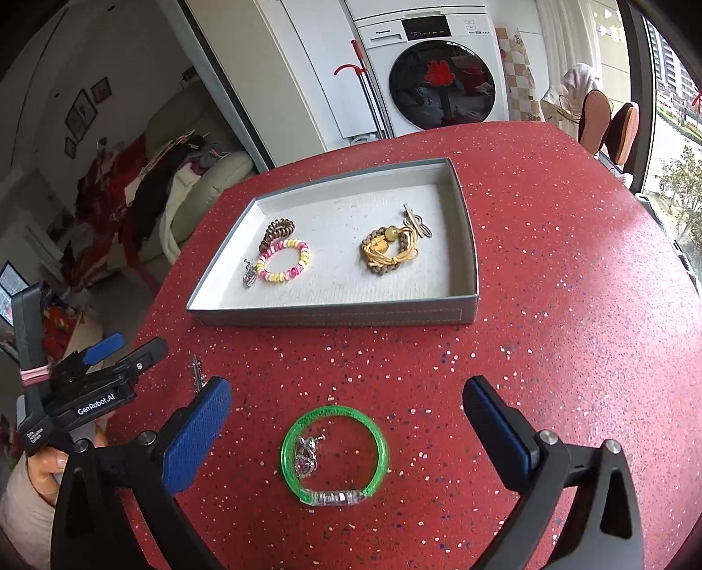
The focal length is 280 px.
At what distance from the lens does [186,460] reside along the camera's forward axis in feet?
0.194

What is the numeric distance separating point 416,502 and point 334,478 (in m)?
0.058

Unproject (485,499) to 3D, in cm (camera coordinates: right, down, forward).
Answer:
(8.3, 12.7, 11.3)

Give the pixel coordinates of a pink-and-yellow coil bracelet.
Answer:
(285, 260)

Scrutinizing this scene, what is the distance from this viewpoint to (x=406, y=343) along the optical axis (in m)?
0.203

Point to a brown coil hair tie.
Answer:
(277,231)

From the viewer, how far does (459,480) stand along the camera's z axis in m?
0.127

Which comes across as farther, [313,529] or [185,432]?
[313,529]

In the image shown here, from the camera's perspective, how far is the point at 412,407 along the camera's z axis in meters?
0.170

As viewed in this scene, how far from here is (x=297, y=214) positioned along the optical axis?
374mm

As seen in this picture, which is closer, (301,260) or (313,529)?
(313,529)

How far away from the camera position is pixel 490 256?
228 millimetres

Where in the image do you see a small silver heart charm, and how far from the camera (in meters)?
[250, 276], 0.308 meters

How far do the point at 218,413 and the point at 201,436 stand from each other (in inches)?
0.61

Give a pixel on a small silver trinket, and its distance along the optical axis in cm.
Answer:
(308, 453), 16.1 cm

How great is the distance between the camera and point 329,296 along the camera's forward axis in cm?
25.4

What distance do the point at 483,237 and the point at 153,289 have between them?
152.4cm

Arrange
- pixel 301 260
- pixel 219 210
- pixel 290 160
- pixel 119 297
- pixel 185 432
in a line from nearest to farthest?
pixel 185 432 → pixel 301 260 → pixel 219 210 → pixel 290 160 → pixel 119 297

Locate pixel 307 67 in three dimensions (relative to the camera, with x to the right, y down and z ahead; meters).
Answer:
(-0.194, -1.017, 0.965)

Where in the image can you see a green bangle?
(336, 455)

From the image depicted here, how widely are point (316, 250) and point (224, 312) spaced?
122 millimetres

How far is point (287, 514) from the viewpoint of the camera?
13.9 centimetres

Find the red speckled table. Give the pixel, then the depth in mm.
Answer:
(555, 308), 174 mm
